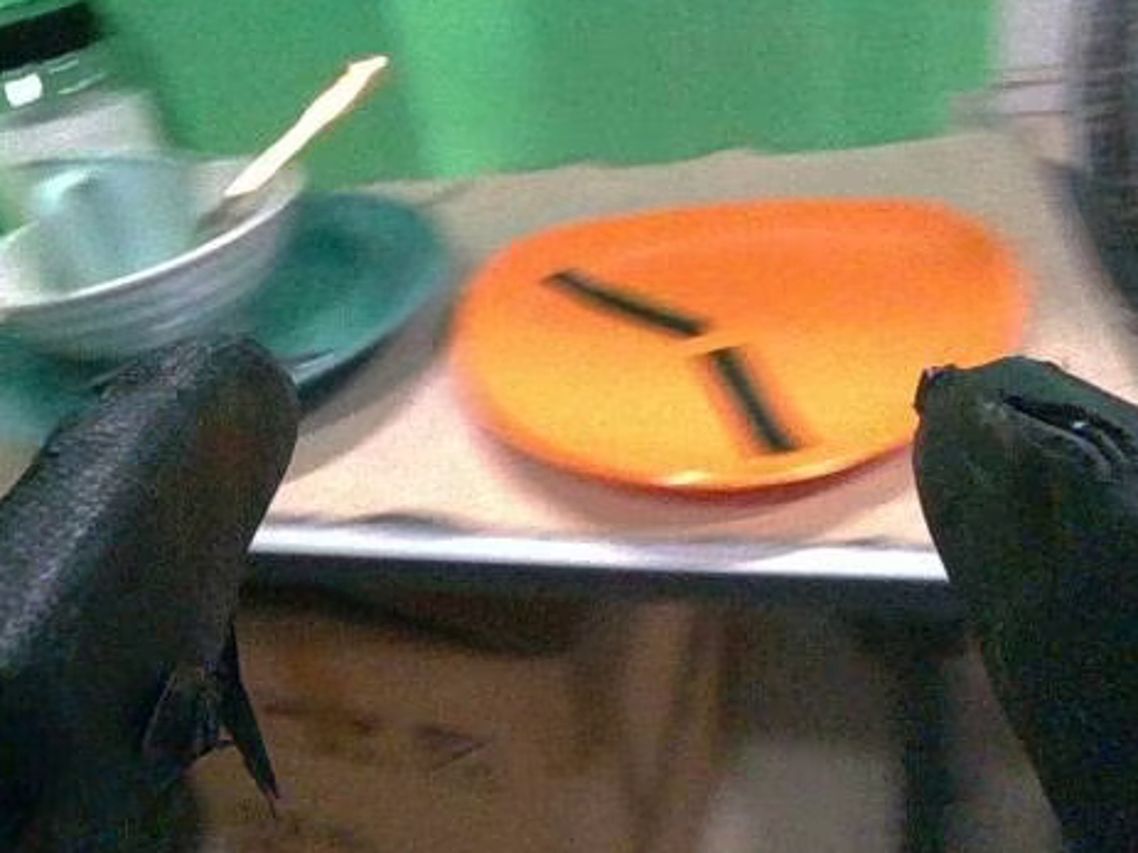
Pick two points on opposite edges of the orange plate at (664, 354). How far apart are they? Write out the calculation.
Physical span ≈ 21.2 cm
Opposite edges: (460, 377), (1022, 314)
Span in the image = √((1022 - 460)² + (377 - 314)²) = 566 px
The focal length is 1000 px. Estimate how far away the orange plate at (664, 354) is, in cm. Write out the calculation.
Depth = focal length × physical span / span in the image = 1000 × 21.2 / 566 = 37.5 cm
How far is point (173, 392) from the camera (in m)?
0.079
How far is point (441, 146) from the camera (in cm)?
61.6
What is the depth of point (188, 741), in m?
0.074
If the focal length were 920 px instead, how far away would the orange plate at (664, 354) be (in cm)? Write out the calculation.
Depth = focal length × physical span / span in the image = 920 × 21.2 / 566 = 34.5 cm
